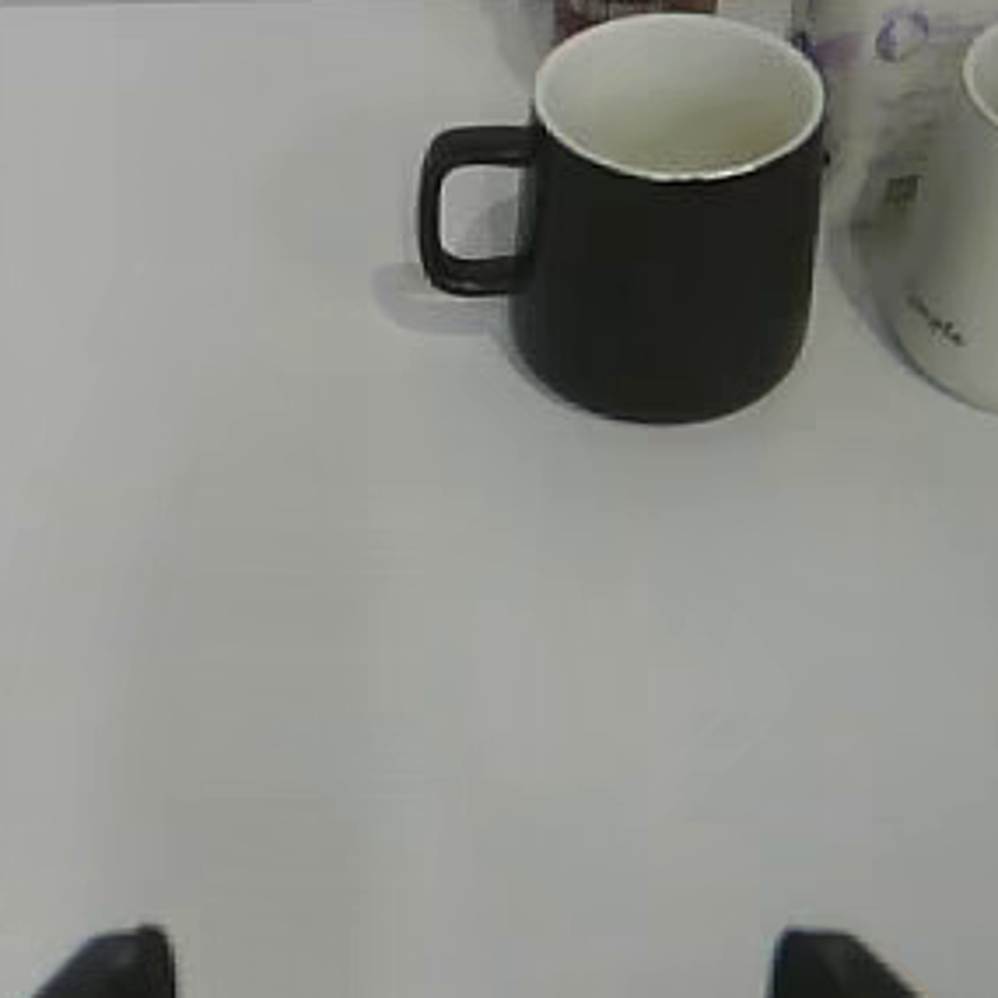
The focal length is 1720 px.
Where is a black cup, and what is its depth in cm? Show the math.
Position in the image: (660, 215)
Opposite edges: (603, 418), (632, 16)
Span in the image = sqrt((632 - 603)^2 + (418 - 16)^2) = 403 px
Real span ≈ 11.7 cm
Depth = focal length * real span / span in the image = 1720 * 11.7 / 403 = 49.9 cm
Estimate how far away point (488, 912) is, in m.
0.392
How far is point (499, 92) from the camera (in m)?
0.628
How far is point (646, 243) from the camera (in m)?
0.461
